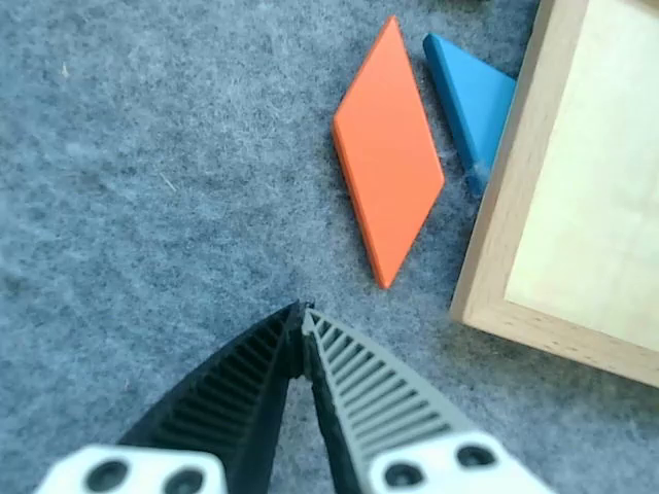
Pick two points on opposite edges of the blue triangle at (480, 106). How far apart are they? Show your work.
True span ≈ 2.0 cm
Edge pixels: (445, 118), (511, 96)
Span in pixels = √((511 − 445)² + (118 − 96)²) = 70 px
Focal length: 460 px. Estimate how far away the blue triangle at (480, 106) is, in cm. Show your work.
Distance from the camera = focal length × true span / span in pixels = 460 × 2.0 / 70 = 13.1 cm
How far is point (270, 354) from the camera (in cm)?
10.8
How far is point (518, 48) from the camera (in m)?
0.140
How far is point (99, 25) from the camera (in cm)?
12.8
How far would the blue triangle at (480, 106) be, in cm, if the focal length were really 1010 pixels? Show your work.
Distance from the camera = focal length × true span / span in pixels = 1010 × 2.0 / 70 = 28.9 cm
